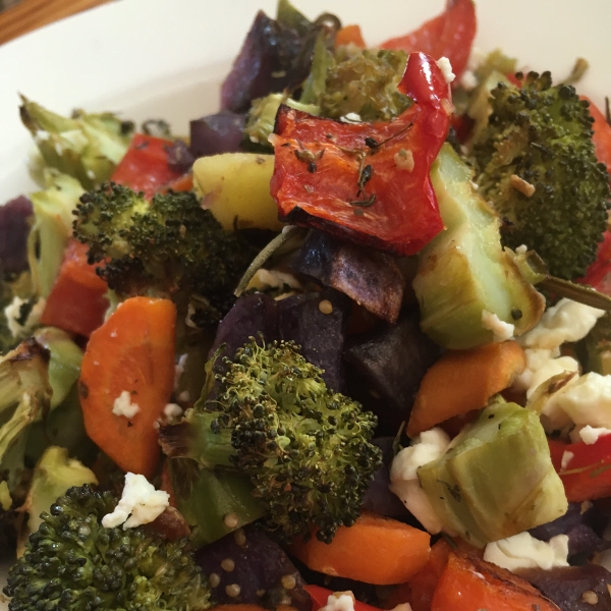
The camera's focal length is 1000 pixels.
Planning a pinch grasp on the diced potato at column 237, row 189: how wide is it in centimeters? 1.9cm.
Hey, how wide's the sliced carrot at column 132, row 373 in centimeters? 2.1cm.
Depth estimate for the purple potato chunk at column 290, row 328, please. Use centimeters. 21.0cm.
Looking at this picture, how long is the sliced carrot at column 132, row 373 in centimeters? 3.8cm.
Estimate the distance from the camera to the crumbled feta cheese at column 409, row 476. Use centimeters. 20.5cm.
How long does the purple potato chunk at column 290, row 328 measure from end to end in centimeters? 2.6cm.
